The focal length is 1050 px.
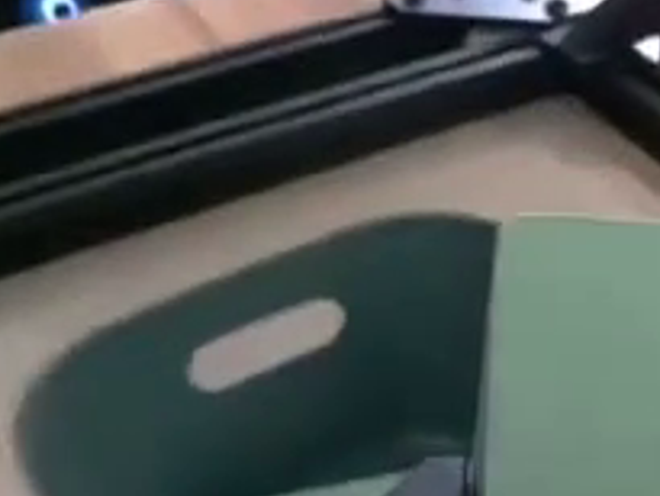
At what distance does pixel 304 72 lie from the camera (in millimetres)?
390

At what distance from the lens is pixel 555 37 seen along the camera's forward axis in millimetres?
360

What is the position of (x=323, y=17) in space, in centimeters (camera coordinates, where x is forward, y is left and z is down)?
(43.1, 0.0, -9.0)

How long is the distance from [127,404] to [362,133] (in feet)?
0.544

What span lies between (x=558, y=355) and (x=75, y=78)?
35.1 centimetres

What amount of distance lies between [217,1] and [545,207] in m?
0.210

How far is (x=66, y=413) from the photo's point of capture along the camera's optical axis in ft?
0.667

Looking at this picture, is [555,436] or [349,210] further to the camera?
[349,210]

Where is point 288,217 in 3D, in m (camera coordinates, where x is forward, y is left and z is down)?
(0.337, 0.011, -0.009)

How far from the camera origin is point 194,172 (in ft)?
1.126

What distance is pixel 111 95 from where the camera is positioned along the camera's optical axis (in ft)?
1.244

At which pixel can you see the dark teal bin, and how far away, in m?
(120,420), 0.209 m

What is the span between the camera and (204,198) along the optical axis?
1.132 feet

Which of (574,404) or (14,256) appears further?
(14,256)

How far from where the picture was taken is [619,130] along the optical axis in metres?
0.345

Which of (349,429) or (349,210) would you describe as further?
(349,210)

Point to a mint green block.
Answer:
[632, 420]

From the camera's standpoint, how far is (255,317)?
221 millimetres

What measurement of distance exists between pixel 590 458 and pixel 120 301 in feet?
0.779
